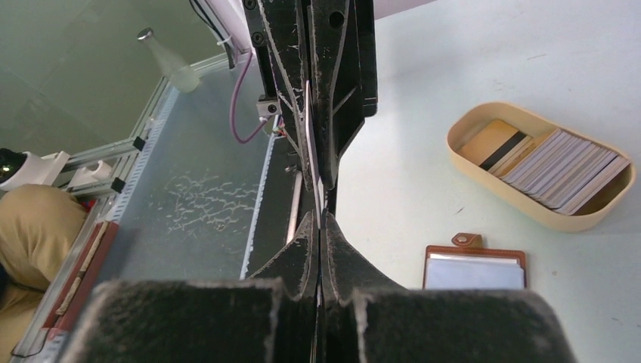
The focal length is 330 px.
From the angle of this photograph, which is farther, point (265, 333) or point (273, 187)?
point (273, 187)

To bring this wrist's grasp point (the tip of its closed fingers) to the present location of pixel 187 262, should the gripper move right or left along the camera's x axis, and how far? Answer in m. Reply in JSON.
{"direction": "left", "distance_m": 0.221}

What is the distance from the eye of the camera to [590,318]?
0.993ft

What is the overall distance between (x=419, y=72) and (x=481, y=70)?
0.102 m

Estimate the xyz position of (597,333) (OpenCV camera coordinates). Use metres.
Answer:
(0.250, 0.139, 0.295)

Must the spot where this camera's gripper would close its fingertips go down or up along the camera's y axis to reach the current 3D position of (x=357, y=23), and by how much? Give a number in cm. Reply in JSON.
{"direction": "up", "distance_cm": 10.7}

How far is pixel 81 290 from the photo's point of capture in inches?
22.29

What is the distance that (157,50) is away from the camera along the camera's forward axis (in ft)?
2.556

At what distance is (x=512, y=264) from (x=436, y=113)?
255mm

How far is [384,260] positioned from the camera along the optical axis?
1.349ft

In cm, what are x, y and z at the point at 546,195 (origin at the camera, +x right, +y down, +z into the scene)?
(22.9, 1.4, 33.1)

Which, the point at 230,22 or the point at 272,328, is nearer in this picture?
the point at 272,328

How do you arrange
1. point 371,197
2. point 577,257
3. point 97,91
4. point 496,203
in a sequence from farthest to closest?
point 97,91 → point 371,197 → point 496,203 → point 577,257

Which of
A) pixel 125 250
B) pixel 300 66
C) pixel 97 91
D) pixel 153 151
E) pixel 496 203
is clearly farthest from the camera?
pixel 97 91

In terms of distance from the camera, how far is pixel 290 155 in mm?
574

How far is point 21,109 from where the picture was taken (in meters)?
1.262

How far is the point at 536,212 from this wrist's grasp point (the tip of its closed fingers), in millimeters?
301

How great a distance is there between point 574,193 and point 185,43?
1.004 m

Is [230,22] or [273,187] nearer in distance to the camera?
[273,187]

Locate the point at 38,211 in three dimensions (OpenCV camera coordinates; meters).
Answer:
(-0.610, 0.064, 0.689)

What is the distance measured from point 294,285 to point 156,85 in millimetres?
1128

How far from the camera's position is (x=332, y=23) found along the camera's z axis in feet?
0.515

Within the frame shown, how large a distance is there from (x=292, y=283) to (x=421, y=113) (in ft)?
1.623

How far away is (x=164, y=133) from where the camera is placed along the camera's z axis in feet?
2.609

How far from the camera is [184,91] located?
86.7 centimetres

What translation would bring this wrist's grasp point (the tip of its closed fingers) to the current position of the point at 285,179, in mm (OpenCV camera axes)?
(-62, -20, 399)

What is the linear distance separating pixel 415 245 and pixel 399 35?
451mm
